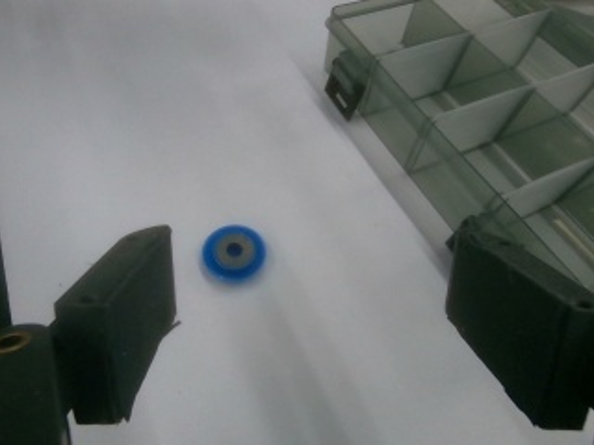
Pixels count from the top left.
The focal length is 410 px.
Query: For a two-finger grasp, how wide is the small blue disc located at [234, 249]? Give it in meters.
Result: Roughly 0.028 m.
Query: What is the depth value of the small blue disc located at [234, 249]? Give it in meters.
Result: Somewhere near 0.189 m.
